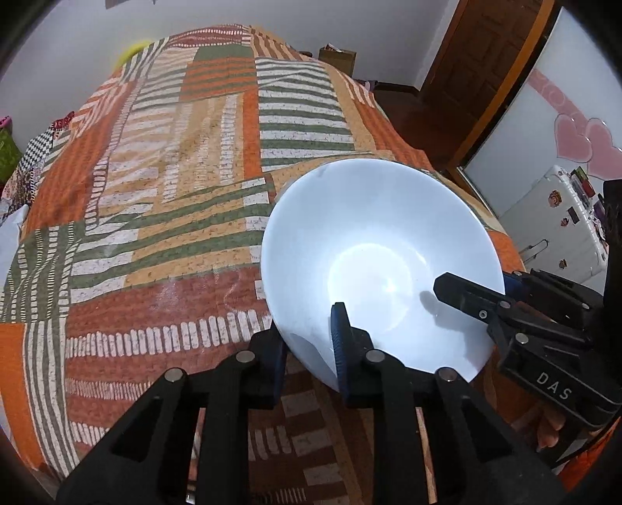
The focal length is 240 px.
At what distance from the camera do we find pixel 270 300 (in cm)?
9.7

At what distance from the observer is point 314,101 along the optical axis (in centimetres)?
29.1

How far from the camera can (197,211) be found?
176 mm

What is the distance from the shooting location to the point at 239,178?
0.237 metres

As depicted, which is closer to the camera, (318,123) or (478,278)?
(478,278)

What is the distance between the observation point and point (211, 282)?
0.467ft

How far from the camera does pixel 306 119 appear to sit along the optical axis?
27.6cm

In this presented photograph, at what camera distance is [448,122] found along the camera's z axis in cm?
154.9

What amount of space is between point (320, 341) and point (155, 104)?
36.5cm

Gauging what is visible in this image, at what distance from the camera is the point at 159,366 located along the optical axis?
0.113m

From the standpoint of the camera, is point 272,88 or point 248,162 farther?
point 272,88

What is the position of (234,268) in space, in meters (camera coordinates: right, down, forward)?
(-0.050, 0.011, 0.149)

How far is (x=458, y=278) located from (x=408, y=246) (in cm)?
5.2

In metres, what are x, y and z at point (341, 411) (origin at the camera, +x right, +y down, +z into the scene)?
(0.017, 0.090, 0.110)

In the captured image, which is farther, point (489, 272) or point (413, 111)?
point (413, 111)

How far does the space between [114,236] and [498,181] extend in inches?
54.62

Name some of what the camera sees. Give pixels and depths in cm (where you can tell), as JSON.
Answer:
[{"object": "white bowl", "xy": [373, 249], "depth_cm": 16.7}, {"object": "white suitcase", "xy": [560, 233]}, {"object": "patterned bedspread", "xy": [163, 187], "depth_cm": 21.1}]

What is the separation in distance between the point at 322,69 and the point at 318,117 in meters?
0.153
